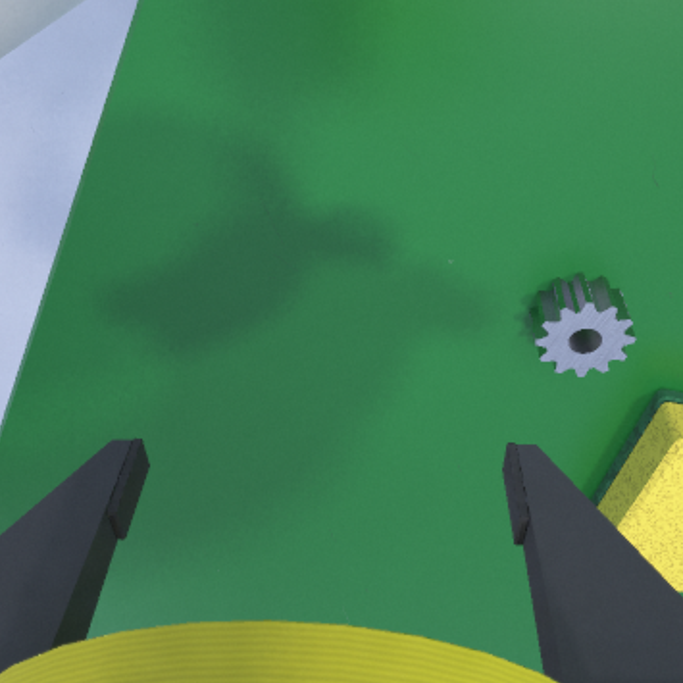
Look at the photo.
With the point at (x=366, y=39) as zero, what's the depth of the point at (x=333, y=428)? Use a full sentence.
The range offset of the point at (x=333, y=428) beyond the point at (x=366, y=39) is 11.0cm.

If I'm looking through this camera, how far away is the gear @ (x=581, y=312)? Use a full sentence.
The gear @ (x=581, y=312) is at a depth of 23.0cm.

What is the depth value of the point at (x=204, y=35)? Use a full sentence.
The distance between the lens and the point at (x=204, y=35) is 19.9cm.

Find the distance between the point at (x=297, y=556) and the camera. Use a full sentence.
The distance from the camera to the point at (x=297, y=556) is 37.1cm.

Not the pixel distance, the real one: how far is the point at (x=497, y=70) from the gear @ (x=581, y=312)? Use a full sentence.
distance from the point at (x=497, y=70) to the gear @ (x=581, y=312) is roughly 8.4cm

